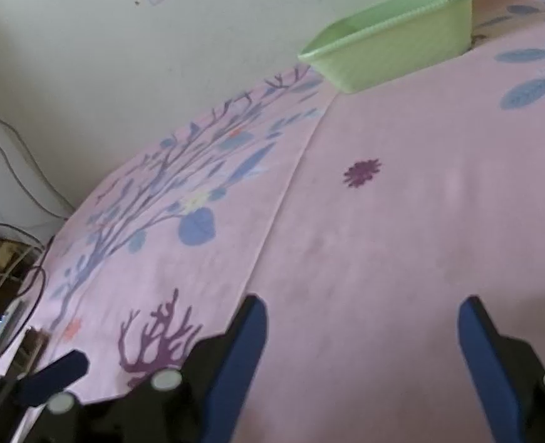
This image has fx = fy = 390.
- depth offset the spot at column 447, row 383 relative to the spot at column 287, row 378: -4.3 cm
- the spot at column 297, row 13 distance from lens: 45.5 cm
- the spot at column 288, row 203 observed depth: 25.3 cm
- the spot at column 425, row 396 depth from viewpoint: 11.2 cm
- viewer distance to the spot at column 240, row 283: 22.1 cm
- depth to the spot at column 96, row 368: 25.4 cm
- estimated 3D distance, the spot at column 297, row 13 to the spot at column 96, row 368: 45.7 cm
